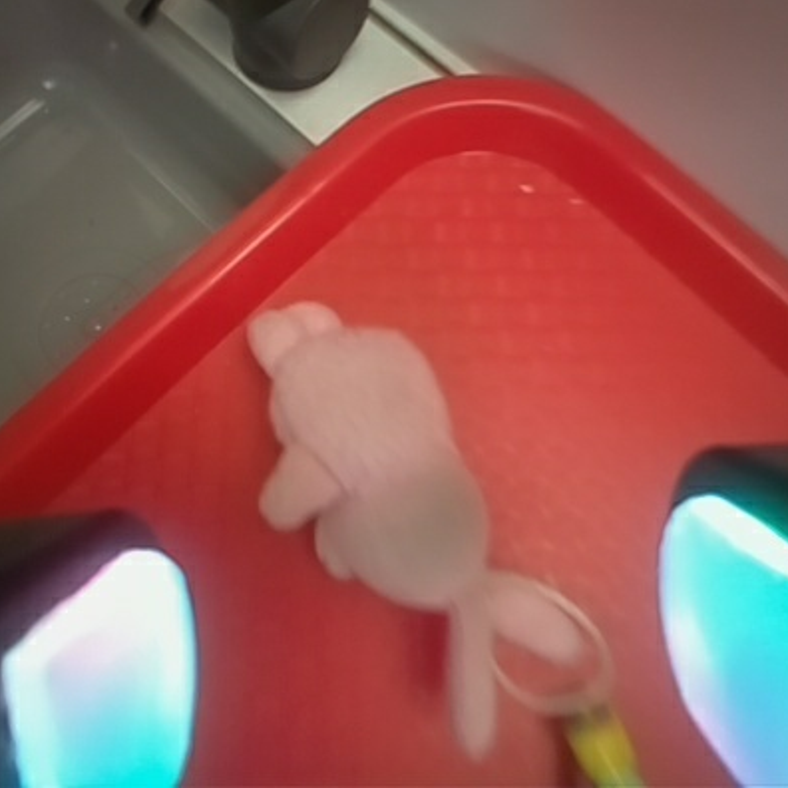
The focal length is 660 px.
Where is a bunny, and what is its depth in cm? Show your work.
Position in the image: (371, 468)
Endpoints: (273, 311), (494, 703)
Apparent size = √((494 - 273)² + (703 - 311)²) = 450 px
Real size ≈ 9.6 cm
Distance = focal length · real size / apparent size = 660 · 9.6 / 450 = 14.1 cm
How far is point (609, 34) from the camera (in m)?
0.171
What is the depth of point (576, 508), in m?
0.163
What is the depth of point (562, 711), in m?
0.144
